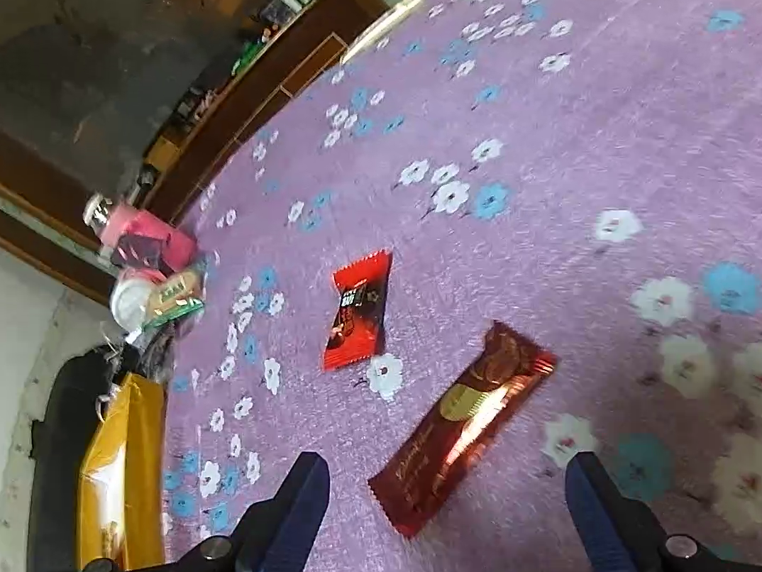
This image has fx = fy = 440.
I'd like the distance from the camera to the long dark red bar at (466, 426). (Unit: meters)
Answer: 0.153 meters
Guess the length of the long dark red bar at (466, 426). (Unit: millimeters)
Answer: 89 millimeters
